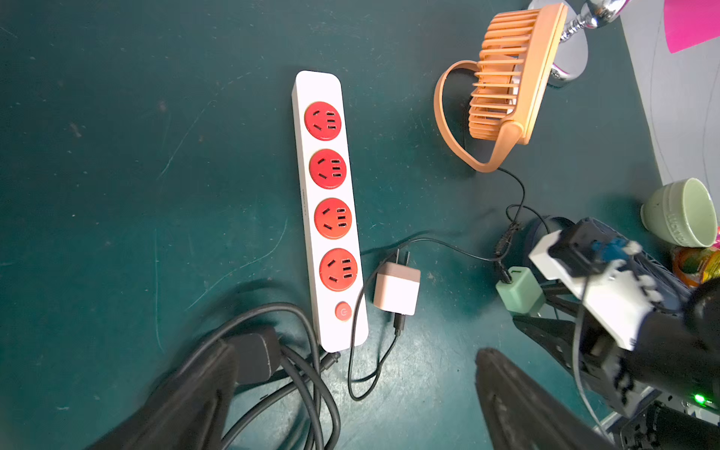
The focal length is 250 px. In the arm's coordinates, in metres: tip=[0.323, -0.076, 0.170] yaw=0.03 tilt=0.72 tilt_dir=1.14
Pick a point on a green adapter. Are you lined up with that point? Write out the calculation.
Green adapter: at (520, 290)
Going straight down, the gripper lands at: (297, 301)
Error right in the image: about 0.237 m
Error up in the image: about 0.006 m
Image right, in the arm's axes = (cos(yaw), sin(yaw)) = (cos(0.03), sin(0.03)) = (1.000, 0.030)
Image up, in the arm's axes = (-sin(yaw), cos(yaw)) = (-0.030, 1.000)
Move = error right * image right + error up * image up = 0.237 * (1.000, 0.030) + 0.006 * (-0.030, 1.000) = (0.237, 0.013) m
New position = tip + move = (0.323, -0.076) + (0.237, 0.013) = (0.560, -0.063) m
Distance to move = sqrt(0.237^2 + 0.013^2) = 0.237 m
Lined up (within 0.02 m)? 0.237 >= 0.02, so no
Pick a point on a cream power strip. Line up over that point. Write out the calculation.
Cream power strip: at (330, 210)
Going straight down, the gripper lands at: (297, 301)
Error right in the image: about 0.023 m
Error up in the image: about 0.079 m
Image right, in the arm's axes = (cos(yaw), sin(yaw)) = (cos(0.03), sin(0.03)) = (1.000, 0.030)
Image up, in the arm's axes = (-sin(yaw), cos(yaw)) = (-0.030, 1.000)
Move = error right * image right + error up * image up = 0.023 * (1.000, 0.030) + 0.079 * (-0.030, 1.000) = (0.021, 0.080) m
New position = tip + move = (0.323, -0.076) + (0.021, 0.080) = (0.344, 0.004) m
Distance to move = sqrt(0.021^2 + 0.080^2) = 0.083 m
Lined up to begin with (within 0.02 m)? 0.083 >= 0.02, so no
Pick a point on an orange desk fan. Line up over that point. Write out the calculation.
Orange desk fan: at (510, 77)
Going straight down, the gripper lands at: (297, 301)
Error right in the image: about 0.183 m
Error up in the image: about 0.202 m
Image right, in the arm's axes = (cos(yaw), sin(yaw)) = (cos(0.03), sin(0.03)) = (1.000, 0.030)
Image up, in the arm's axes = (-sin(yaw), cos(yaw)) = (-0.030, 1.000)
Move = error right * image right + error up * image up = 0.183 * (1.000, 0.030) + 0.202 * (-0.030, 1.000) = (0.177, 0.207) m
New position = tip + move = (0.323, -0.076) + (0.177, 0.207) = (0.500, 0.131) m
Distance to move = sqrt(0.177^2 + 0.207^2) = 0.272 m
Lined up to begin with (within 0.02 m)? 0.272 >= 0.02, so no
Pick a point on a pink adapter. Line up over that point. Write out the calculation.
Pink adapter: at (397, 288)
Going straight down, the gripper lands at: (297, 301)
Error right in the image: about 0.095 m
Error up in the image: about 0.011 m
Image right, in the arm's axes = (cos(yaw), sin(yaw)) = (cos(0.03), sin(0.03)) = (1.000, 0.030)
Image up, in the arm's axes = (-sin(yaw), cos(yaw)) = (-0.030, 1.000)
Move = error right * image right + error up * image up = 0.095 * (1.000, 0.030) + 0.011 * (-0.030, 1.000) = (0.095, 0.014) m
New position = tip + move = (0.323, -0.076) + (0.095, 0.014) = (0.418, -0.062) m
Distance to move = sqrt(0.095^2 + 0.014^2) = 0.096 m
Lined up to begin with (within 0.02 m)? 0.096 >= 0.02, so no
